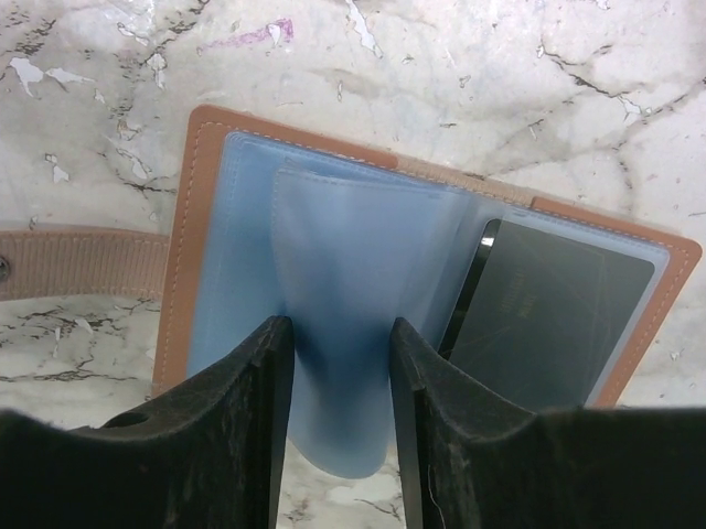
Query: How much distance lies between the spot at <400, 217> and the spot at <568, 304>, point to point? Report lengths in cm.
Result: 6.8 centimeters
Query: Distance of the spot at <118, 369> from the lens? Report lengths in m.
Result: 0.163 meters
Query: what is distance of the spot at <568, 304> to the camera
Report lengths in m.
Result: 0.156 meters
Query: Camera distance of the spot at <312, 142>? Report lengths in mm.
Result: 136 millimeters
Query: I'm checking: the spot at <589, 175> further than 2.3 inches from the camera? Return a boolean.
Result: true
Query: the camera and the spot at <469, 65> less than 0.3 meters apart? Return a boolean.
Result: true
